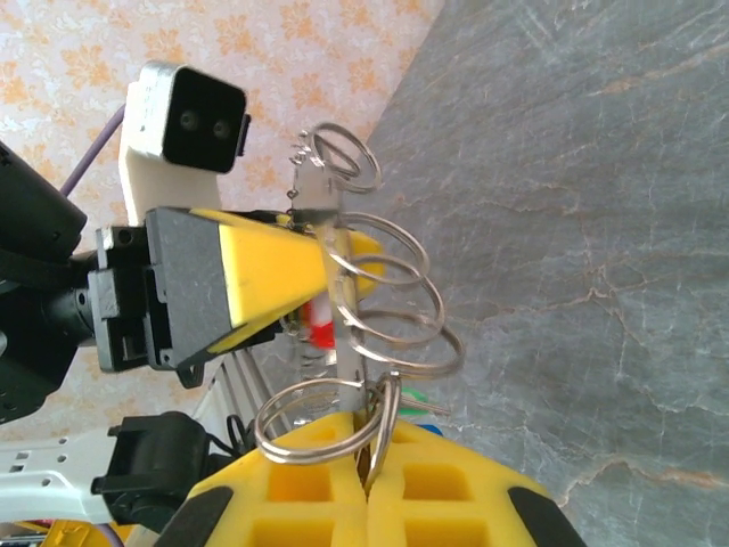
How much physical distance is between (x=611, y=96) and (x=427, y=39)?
0.39m

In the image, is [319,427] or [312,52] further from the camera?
[312,52]

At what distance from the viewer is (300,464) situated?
0.07 meters

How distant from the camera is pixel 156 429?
1.254 ft

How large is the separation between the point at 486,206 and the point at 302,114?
405mm

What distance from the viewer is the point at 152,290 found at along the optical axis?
0.18m

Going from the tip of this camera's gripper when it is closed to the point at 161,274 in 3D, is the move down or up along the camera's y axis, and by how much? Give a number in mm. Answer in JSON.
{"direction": "up", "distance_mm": 34}

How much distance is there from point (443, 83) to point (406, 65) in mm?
220

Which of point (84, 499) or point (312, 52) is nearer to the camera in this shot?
point (84, 499)

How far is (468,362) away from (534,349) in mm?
53

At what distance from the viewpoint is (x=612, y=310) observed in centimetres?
25.1

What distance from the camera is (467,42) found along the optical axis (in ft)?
1.76

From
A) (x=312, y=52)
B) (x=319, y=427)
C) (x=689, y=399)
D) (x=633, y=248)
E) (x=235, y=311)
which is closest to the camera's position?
(x=319, y=427)

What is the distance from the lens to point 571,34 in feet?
1.27

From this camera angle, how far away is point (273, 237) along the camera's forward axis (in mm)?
149

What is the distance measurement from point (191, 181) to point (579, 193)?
24.9cm

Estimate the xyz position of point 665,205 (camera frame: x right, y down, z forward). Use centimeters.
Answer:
(17.0, -3.7, 25.3)

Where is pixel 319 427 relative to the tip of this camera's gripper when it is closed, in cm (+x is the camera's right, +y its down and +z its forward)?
(-1.0, -0.6, -1.0)

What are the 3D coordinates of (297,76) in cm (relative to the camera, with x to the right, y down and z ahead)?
(-10.6, -28.7, 66.0)

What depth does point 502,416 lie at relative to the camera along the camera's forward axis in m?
0.28

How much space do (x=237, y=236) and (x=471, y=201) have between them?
0.29 meters

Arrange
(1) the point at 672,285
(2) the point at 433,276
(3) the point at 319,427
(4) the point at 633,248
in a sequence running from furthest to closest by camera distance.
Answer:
(2) the point at 433,276
(4) the point at 633,248
(1) the point at 672,285
(3) the point at 319,427

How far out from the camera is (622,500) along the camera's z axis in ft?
0.68

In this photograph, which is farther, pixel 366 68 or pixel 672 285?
pixel 366 68

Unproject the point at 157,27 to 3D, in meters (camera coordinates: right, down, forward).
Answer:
(-0.273, -0.312, 0.569)

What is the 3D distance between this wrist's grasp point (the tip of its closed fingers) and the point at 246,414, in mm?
520

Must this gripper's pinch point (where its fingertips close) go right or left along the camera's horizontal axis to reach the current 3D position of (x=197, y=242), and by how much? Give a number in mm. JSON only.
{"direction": "left", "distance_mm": 59}
